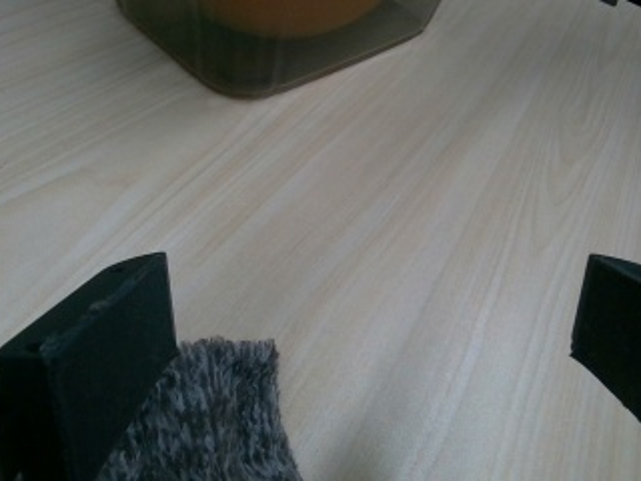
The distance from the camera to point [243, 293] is 167 millimetres.
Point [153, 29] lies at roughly 243 millimetres from the camera.
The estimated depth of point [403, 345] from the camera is 167 millimetres.
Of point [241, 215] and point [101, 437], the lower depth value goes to point [101, 437].
